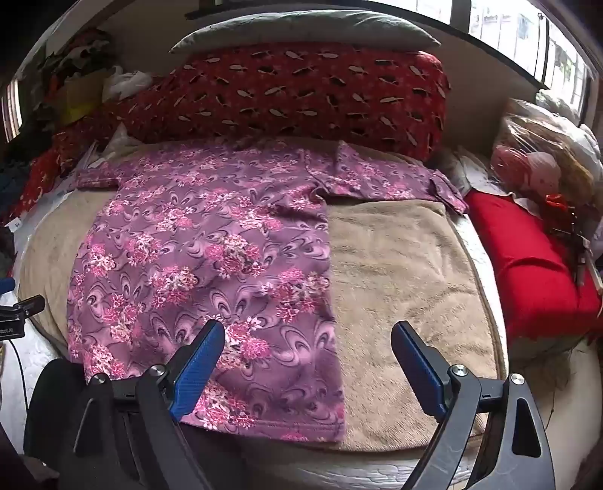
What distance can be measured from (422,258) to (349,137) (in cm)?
42.5

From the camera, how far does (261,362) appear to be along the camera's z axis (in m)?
0.20

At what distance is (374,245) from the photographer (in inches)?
11.68

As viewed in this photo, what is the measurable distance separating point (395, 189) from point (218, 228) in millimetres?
301

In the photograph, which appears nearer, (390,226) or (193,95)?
(390,226)

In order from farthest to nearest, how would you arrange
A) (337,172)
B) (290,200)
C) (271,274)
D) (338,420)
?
(337,172), (290,200), (271,274), (338,420)

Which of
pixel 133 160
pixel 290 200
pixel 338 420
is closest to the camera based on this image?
pixel 338 420

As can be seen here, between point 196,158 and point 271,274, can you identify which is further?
point 196,158

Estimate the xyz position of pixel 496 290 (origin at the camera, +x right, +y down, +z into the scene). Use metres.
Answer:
(0.314, 0.056, 0.281)

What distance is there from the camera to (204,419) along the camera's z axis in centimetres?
16.3

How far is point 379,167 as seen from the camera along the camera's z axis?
0.42 meters

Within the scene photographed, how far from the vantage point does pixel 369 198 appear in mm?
354

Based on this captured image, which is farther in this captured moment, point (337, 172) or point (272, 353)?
point (337, 172)

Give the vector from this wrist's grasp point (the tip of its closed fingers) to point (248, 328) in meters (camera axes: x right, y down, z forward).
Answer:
(-0.055, 0.033, 0.084)

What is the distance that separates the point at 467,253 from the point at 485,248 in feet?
0.70

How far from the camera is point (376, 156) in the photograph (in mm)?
477

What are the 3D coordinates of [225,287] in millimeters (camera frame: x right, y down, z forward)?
(-83, 32, 231)

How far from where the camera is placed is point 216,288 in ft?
0.75

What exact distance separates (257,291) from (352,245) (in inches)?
5.37

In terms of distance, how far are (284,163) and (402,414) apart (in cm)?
42.1

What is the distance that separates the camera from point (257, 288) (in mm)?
235

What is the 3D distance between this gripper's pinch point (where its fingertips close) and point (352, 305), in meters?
0.12

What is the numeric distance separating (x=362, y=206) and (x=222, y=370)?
0.976 feet

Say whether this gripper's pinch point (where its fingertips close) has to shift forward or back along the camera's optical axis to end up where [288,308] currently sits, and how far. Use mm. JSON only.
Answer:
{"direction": "forward", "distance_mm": 97}

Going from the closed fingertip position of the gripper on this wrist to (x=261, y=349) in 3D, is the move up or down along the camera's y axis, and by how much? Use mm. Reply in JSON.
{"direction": "down", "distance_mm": 50}

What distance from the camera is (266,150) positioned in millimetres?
441

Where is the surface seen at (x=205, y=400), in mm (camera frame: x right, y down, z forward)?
(-95, 138, 176)
